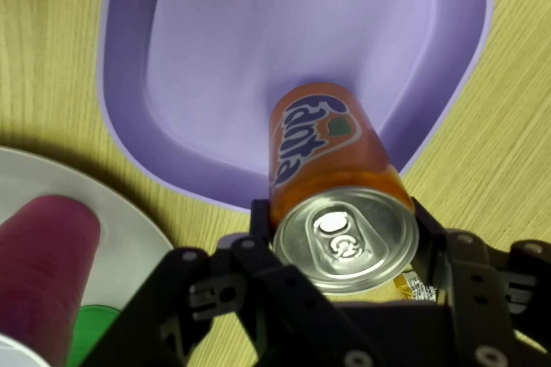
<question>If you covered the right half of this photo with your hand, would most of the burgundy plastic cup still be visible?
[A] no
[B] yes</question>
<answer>[B] yes</answer>
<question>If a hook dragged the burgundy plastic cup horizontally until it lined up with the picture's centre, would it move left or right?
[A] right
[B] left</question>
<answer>[A] right</answer>
